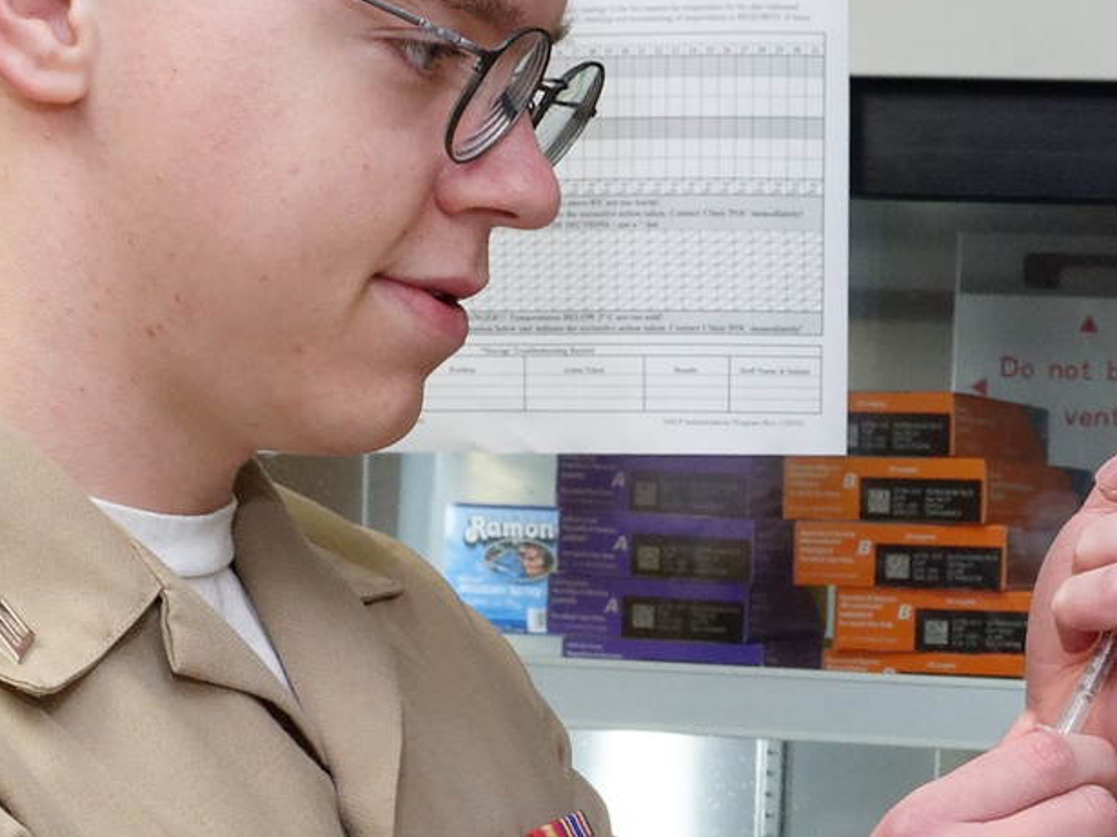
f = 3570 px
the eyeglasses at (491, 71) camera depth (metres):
1.124
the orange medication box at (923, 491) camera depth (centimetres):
156.8
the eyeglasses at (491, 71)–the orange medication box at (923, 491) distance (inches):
19.5
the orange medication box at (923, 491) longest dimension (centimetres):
12.7
